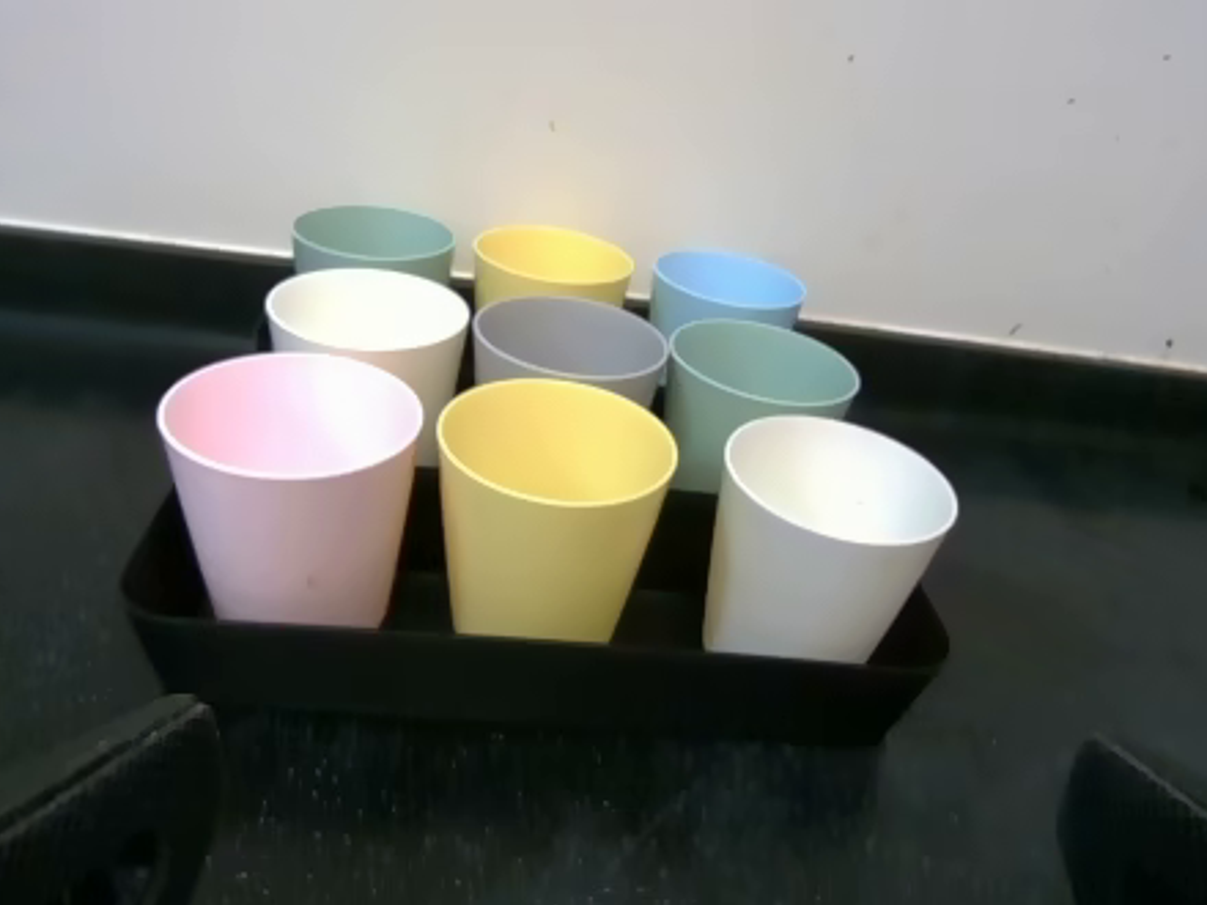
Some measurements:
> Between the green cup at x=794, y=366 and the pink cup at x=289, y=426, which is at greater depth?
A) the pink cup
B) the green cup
B) the green cup
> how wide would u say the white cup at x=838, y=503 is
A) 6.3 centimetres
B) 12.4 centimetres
A) 6.3 centimetres
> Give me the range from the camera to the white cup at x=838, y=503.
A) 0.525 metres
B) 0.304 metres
B) 0.304 metres
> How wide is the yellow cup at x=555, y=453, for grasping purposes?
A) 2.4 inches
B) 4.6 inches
A) 2.4 inches
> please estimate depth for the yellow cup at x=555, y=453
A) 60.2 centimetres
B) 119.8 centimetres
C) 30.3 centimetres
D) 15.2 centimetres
C) 30.3 centimetres
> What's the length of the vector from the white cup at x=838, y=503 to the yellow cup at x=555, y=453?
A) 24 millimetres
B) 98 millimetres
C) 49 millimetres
B) 98 millimetres
